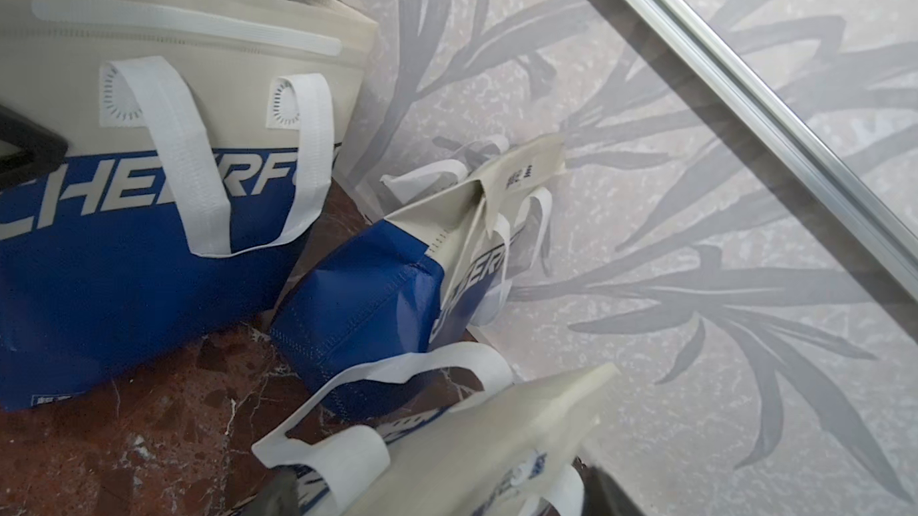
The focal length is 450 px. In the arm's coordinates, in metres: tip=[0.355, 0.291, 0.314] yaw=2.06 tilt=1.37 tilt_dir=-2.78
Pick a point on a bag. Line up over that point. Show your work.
Bag: at (393, 295)
Where the gripper would land: below the image
Error right in the image ≈ 0.056 m
Error up in the image ≈ 0.200 m
Image right, in the arm's axes = (cos(yaw), sin(yaw)) = (cos(2.06), sin(2.06)) = (-0.470, 0.883)
Image up, in the arm's axes = (-sin(yaw), cos(yaw)) = (-0.883, -0.470)
Move = error right * image right + error up * image up = 0.056 * (-0.470, 0.883) + 0.200 * (-0.883, -0.470) = (-0.203, -0.045) m
Target = tip + move = (0.355, 0.291) + (-0.203, -0.045) = (0.152, 0.246) m
Distance to move = sqrt((-0.203)^2 + (-0.045)^2) = 0.208 m
Lined up to begin with (within 0.02 m)? 0.208 >= 0.02, so no
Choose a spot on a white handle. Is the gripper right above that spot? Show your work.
White handle: at (154, 82)
Where the gripper would land: below the image
Error right in the image ≈ -0.122 m
Error up in the image ≈ 0.161 m
Image right, in the arm's axes = (cos(yaw), sin(yaw)) = (cos(2.06), sin(2.06)) = (-0.470, 0.883)
Image up, in the arm's axes = (-sin(yaw), cos(yaw)) = (-0.883, -0.470)
Move = error right * image right + error up * image up = -0.122 * (-0.470, 0.883) + 0.161 * (-0.883, -0.470) = (-0.085, -0.183) m
Target = tip + move = (0.355, 0.291) + (-0.085, -0.183) = (0.270, 0.108) m
Distance to move = sqrt((-0.085)^2 + (-0.183)^2) = 0.202 m
Lined up (within 0.02 m)? 0.202 >= 0.02, so no
